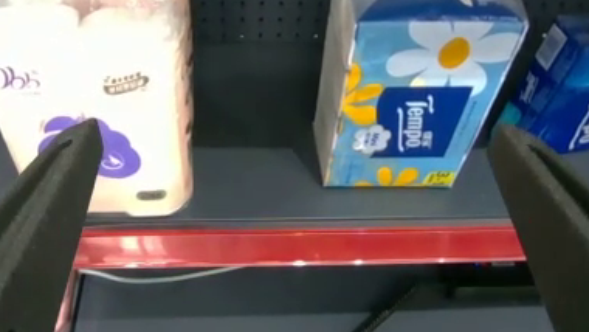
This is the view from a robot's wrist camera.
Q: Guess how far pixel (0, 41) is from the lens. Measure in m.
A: Approximately 0.346 m.
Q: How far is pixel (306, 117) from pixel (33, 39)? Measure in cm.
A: Approximately 30.5 cm.
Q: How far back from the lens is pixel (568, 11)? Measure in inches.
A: Approximately 26.2 in.
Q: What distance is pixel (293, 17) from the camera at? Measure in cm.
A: Approximately 63.1 cm.
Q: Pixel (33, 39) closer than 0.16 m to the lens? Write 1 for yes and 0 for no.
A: 0
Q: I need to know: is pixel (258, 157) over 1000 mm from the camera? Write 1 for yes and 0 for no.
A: 0
